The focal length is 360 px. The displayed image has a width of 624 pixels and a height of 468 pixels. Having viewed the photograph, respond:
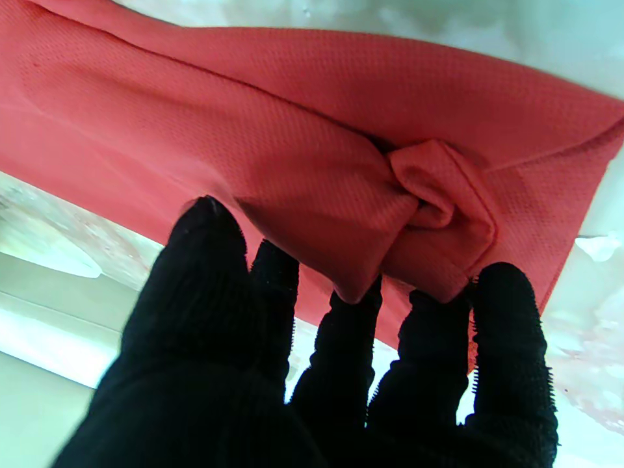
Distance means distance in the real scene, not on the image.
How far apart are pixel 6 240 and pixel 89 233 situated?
0.313m

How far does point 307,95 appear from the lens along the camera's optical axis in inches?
4.34

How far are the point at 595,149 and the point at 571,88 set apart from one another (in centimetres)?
1.9

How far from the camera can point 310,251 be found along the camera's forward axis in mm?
112

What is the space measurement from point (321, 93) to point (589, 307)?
0.144 m

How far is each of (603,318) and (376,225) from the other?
121mm

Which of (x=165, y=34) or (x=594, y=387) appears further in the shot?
(x=594, y=387)

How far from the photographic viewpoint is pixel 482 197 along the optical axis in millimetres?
111

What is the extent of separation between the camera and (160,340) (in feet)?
0.201

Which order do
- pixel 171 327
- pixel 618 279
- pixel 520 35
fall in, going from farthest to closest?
pixel 618 279 → pixel 520 35 → pixel 171 327

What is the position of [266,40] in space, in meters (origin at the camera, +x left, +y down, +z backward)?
(0.014, -0.058, -0.107)

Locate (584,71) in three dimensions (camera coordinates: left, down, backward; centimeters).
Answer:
(-6.7, -4.0, -9.0)

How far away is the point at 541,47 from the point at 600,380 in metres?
0.191

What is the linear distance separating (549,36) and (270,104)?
0.245 feet

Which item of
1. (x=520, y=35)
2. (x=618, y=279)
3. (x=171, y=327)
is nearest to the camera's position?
(x=171, y=327)

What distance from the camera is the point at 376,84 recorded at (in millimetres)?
103

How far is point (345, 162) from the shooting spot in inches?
4.35

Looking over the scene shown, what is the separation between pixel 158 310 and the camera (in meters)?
0.065

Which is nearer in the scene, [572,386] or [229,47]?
[229,47]

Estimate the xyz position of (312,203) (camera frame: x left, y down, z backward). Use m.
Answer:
(0.000, -0.009, -0.110)

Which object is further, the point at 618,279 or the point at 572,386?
the point at 572,386

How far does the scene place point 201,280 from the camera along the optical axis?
2.74 inches

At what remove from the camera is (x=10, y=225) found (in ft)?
1.779
